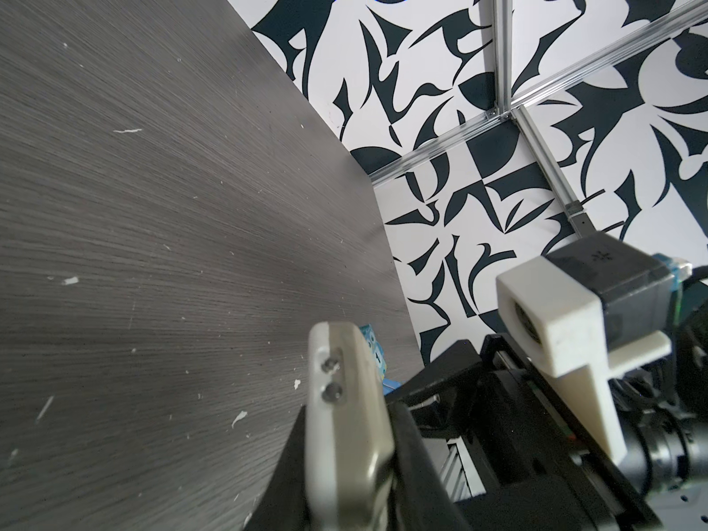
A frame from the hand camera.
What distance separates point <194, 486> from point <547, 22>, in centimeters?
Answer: Approximately 92.9 cm
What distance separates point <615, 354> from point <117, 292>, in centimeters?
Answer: Approximately 24.2 cm
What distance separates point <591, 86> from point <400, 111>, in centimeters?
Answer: Approximately 49.8 cm
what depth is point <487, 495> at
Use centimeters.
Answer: Approximately 12.6 cm
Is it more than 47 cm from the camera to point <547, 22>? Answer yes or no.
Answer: Yes
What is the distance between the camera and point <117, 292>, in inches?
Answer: Approximately 6.9 in
